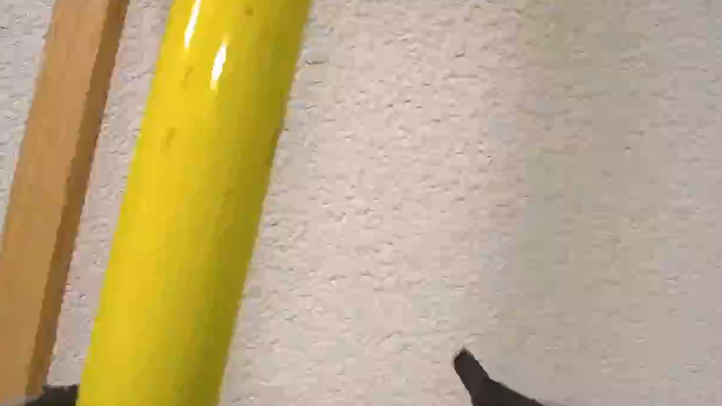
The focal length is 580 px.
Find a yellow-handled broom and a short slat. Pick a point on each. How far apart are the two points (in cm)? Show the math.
Yellow-handled broom: at (195, 156), depth ≈ 8.0 cm
Short slat: at (65, 156), depth ≈ 19.1 cm
Offset in the image plane ≈ 6.4 cm
Depth offset = 19.1 - 8.0 = 11.1 cm
Total distance = sqrt(offset in the image plane^2 + depth offset^2) = sqrt(6.4^2 + 11.1^2) = 12.8 cm
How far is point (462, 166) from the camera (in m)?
0.241
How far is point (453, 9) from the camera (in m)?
0.231
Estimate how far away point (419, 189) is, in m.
0.243
